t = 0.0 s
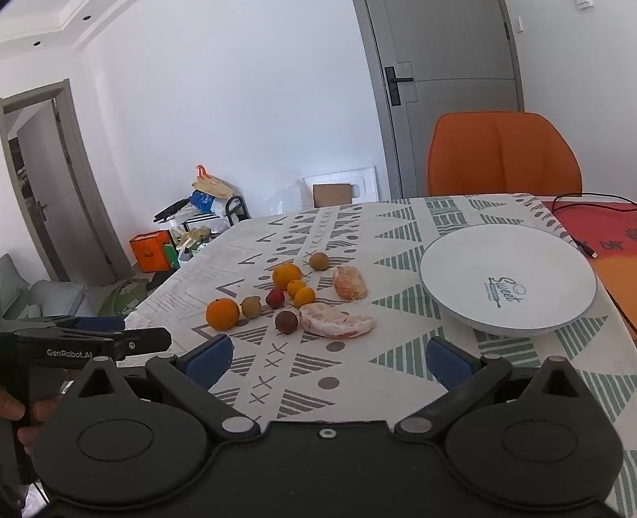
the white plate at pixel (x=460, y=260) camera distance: 34 centimeters
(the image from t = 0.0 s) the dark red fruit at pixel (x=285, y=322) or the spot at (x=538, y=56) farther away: The spot at (x=538, y=56)
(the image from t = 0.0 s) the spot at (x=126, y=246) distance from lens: 249 centimeters
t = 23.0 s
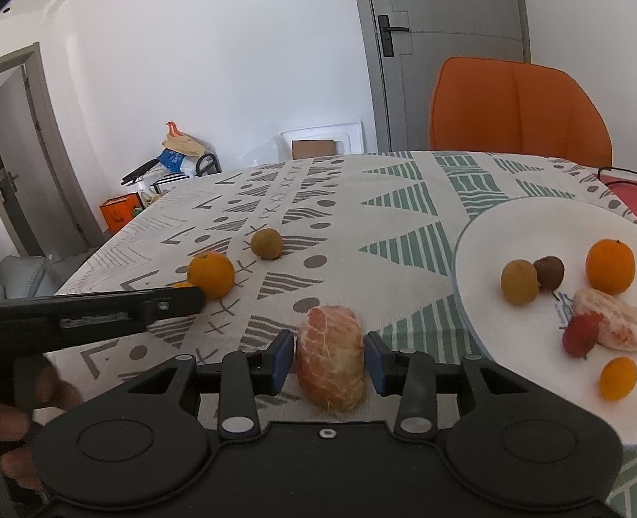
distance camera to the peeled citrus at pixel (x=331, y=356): 12 centimeters
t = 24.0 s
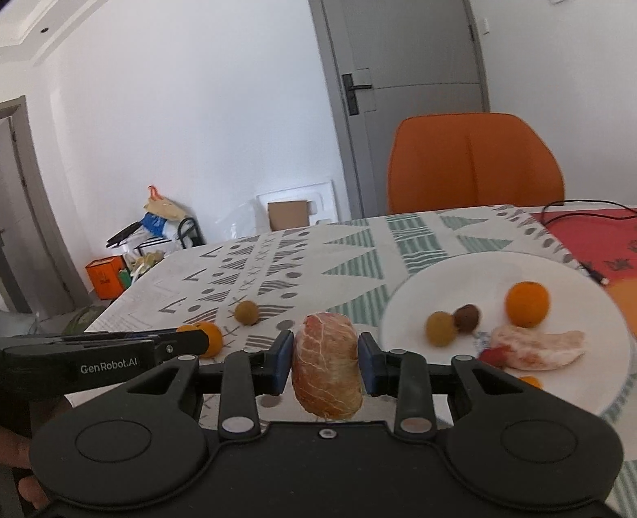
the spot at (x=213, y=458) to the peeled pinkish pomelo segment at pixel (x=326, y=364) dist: 7 centimeters
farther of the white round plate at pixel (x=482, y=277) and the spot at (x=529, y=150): The spot at (x=529, y=150)
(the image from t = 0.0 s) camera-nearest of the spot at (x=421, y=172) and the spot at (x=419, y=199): The spot at (x=419, y=199)
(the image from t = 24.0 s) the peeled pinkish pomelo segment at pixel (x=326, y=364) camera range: 11 centimeters
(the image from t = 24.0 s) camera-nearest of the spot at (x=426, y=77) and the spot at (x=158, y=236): The spot at (x=426, y=77)
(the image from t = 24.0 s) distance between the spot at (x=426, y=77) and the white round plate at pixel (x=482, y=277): 152 centimeters
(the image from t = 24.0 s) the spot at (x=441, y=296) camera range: 26 centimeters
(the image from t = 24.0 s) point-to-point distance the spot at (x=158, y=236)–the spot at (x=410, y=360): 196 centimeters
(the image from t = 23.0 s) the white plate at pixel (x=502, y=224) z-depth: 19 centimeters
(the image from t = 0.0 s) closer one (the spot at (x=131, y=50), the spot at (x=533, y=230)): The spot at (x=533, y=230)
